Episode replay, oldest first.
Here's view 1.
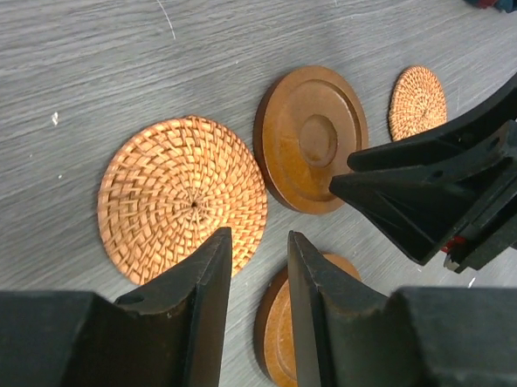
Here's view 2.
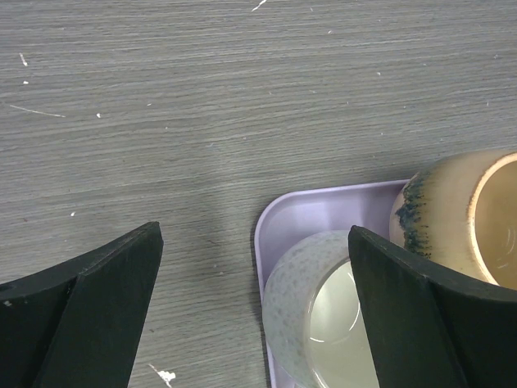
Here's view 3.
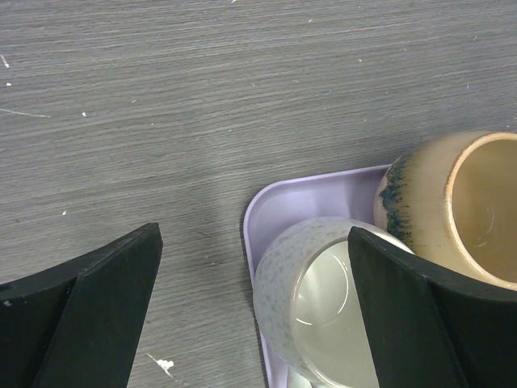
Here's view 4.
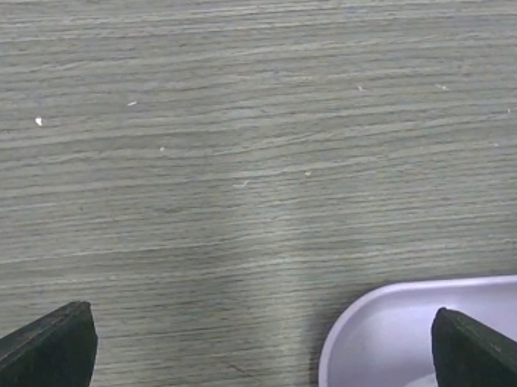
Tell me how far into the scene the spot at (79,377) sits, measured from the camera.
Roughly 135 millimetres.
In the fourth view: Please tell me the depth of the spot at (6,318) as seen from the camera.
Its depth is about 212 millimetres.
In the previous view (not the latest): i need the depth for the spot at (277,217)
About 238 millimetres.
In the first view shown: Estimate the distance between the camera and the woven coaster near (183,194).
Somewhere near 200 millimetres.
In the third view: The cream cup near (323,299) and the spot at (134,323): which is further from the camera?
The cream cup near (323,299) is more distant.
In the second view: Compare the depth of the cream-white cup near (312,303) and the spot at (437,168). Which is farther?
The spot at (437,168) is further.
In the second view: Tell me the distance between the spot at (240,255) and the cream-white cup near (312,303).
That's roughly 94 millimetres.
